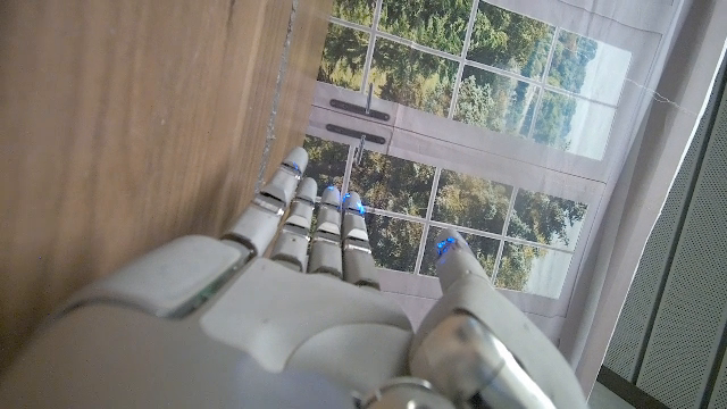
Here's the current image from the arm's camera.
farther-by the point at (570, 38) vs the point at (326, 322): 49.5cm
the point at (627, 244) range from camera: 62.3cm
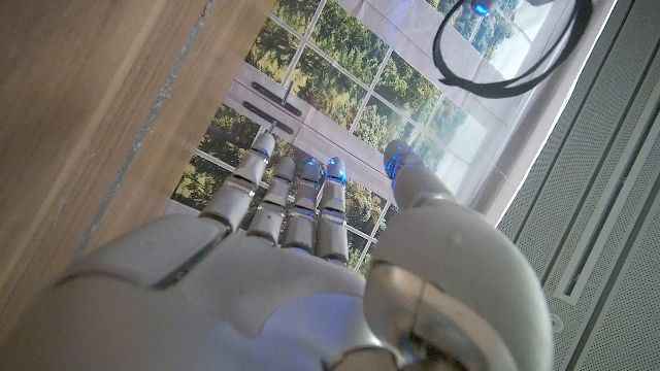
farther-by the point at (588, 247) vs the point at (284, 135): 48.0cm
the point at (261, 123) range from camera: 54.2cm
